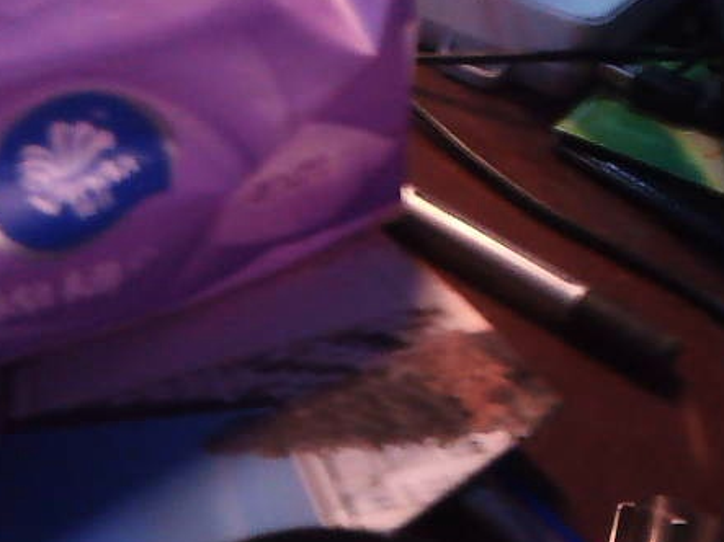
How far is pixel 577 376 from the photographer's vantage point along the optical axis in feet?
0.507

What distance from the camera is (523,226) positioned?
191 millimetres

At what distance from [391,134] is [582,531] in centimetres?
8.0

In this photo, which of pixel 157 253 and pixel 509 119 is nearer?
pixel 157 253

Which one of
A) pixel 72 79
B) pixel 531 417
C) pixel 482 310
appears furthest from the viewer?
pixel 482 310

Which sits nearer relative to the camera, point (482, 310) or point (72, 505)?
point (72, 505)

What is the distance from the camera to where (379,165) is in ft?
0.465

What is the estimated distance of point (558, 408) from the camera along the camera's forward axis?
134 mm

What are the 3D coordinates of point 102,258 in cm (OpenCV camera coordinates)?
(-3.7, -0.2, 11.0)

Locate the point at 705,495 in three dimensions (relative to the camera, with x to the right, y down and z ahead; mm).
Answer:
(65, 43, 135)

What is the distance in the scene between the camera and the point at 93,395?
131mm

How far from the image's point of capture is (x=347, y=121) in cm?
12.8

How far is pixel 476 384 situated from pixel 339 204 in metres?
0.042

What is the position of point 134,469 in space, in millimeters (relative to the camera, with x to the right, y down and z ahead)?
(-37, 32, 123)

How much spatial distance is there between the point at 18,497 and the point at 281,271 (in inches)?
2.32

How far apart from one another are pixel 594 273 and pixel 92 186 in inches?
4.67

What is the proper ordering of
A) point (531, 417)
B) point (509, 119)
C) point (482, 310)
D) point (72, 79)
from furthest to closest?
1. point (509, 119)
2. point (482, 310)
3. point (531, 417)
4. point (72, 79)

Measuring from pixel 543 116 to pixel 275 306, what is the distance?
0.125 m

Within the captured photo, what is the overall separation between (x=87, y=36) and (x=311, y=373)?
6.5 centimetres

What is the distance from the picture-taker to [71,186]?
0.108m

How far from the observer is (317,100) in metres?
0.122

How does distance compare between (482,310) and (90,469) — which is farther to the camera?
(482,310)

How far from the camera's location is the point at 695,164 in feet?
0.680
